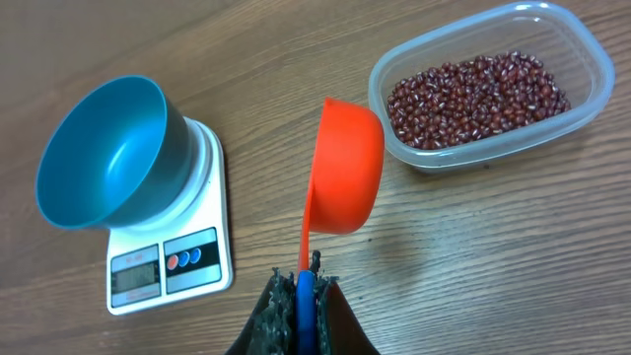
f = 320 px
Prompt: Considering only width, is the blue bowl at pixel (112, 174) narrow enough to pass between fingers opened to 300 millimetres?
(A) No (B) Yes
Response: B

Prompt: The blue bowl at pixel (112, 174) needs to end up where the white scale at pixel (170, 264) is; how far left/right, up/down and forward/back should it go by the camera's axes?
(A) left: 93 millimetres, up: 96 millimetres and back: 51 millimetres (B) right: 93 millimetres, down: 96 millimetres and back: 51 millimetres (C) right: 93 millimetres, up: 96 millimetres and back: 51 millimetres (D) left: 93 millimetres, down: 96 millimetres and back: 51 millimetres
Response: B

